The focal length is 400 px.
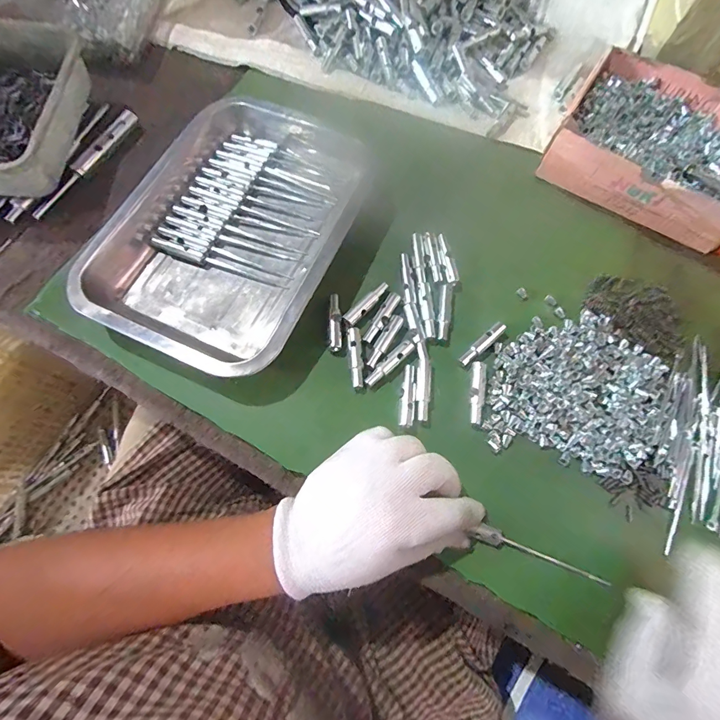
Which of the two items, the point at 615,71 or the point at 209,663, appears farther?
the point at 615,71

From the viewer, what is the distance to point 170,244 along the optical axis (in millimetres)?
359

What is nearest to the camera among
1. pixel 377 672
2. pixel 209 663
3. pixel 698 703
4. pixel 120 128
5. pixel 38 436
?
pixel 698 703

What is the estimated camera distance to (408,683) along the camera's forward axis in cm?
37.1

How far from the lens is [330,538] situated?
0.811 feet

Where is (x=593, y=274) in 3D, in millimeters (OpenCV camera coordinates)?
(210, -77, 360)

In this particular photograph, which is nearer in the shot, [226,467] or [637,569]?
[637,569]

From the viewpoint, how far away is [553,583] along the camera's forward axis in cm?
34.0

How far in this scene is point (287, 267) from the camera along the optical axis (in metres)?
0.363

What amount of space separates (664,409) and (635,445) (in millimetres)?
41

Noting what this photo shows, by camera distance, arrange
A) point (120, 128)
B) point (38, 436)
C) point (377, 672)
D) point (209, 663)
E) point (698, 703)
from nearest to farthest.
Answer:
point (698, 703), point (209, 663), point (377, 672), point (120, 128), point (38, 436)

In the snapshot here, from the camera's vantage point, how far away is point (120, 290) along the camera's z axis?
1.139 ft

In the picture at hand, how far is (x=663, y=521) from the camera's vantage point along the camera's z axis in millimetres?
300

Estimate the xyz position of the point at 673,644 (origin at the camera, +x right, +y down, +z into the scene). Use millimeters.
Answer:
(170, 154, 216)

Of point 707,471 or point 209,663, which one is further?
point 707,471

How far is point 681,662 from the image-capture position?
210mm

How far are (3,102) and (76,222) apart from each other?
0.512 feet

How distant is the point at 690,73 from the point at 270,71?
42.8 centimetres

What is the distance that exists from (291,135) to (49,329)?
287 millimetres

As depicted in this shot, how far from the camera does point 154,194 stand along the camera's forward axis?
367 millimetres

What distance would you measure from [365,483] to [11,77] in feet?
1.750

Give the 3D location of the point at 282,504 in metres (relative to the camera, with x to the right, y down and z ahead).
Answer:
(-0.054, 0.102, 0.281)

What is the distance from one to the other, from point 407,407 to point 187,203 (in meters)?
0.276
